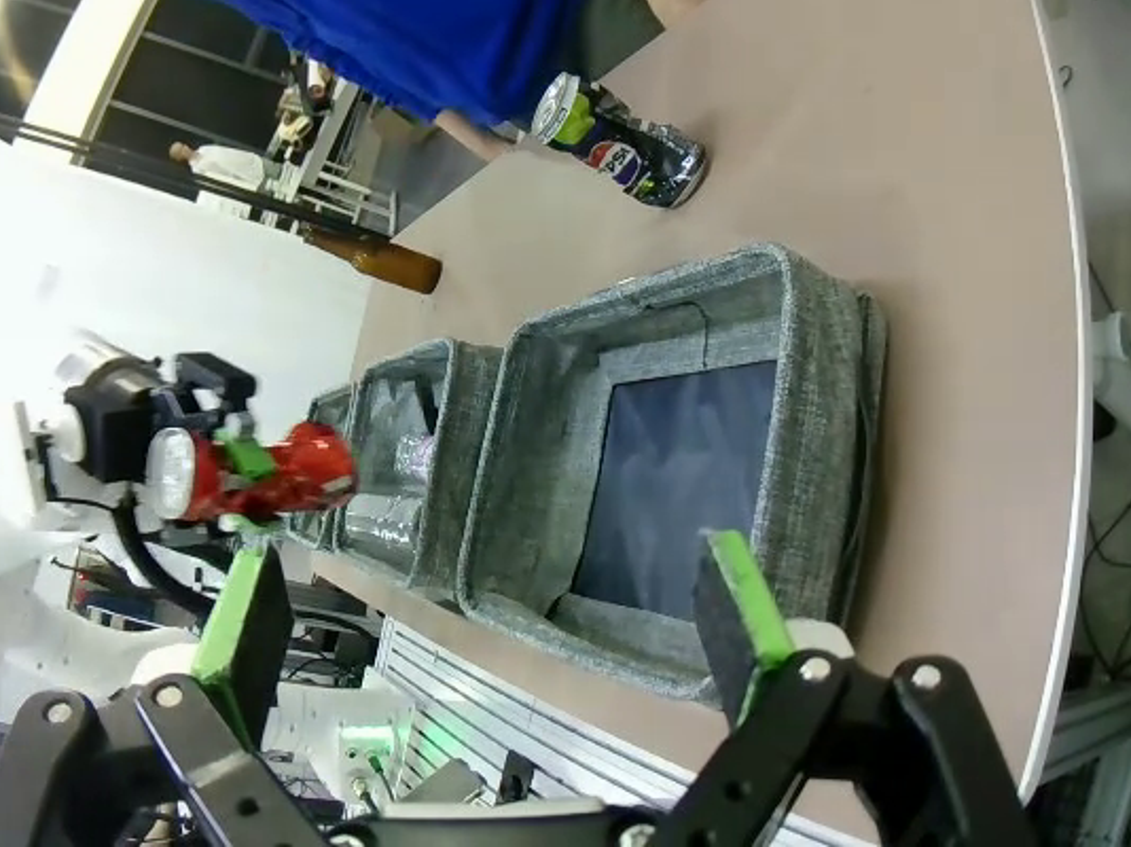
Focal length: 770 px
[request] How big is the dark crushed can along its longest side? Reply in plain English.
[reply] It comes to about 13.2 centimeters.
